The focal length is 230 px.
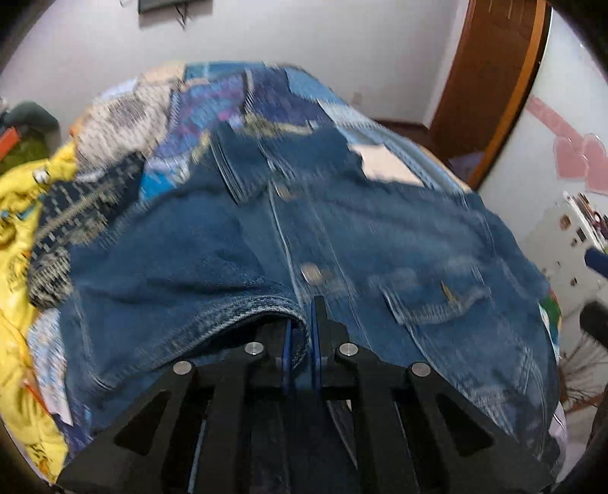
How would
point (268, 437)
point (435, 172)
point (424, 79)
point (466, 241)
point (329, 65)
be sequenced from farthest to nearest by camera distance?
1. point (424, 79)
2. point (329, 65)
3. point (435, 172)
4. point (466, 241)
5. point (268, 437)

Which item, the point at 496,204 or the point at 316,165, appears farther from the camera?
the point at 496,204

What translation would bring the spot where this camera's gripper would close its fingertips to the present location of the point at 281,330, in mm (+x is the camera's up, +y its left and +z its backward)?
(-1, 10, 38)

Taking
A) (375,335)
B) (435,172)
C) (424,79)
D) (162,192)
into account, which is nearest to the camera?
(375,335)

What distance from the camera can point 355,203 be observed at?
9.95 inches

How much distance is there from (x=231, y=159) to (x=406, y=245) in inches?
7.97

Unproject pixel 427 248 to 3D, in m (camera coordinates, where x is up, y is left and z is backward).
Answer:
(-0.004, -0.132, -0.225)

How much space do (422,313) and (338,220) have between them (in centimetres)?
12.0

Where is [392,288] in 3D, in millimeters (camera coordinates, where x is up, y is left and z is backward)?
(-37, -75, -185)

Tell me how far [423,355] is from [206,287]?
0.527 ft

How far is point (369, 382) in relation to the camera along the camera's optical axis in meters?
0.06

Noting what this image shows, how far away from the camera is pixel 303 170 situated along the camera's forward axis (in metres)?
0.26

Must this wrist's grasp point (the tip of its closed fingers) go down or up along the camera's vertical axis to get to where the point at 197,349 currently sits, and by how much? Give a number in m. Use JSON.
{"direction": "down", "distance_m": 0.024}

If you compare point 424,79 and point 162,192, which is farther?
point 424,79

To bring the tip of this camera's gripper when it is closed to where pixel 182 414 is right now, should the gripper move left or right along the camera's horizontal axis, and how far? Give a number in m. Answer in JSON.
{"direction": "left", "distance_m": 0.035}

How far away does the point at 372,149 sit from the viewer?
1.260ft

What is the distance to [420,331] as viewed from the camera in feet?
0.51

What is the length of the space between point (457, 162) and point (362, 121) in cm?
130.7

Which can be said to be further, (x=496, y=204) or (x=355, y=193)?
(x=496, y=204)

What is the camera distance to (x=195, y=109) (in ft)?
1.32

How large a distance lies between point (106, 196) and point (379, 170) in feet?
1.33

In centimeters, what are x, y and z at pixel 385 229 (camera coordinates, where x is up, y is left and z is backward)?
(1.6, -8.5, -23.6)

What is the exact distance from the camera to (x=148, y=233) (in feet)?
0.64

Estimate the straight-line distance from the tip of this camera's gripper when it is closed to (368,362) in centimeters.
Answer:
6.4

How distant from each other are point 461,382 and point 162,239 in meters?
0.28

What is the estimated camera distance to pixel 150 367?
98 millimetres

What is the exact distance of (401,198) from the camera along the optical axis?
28.3 cm
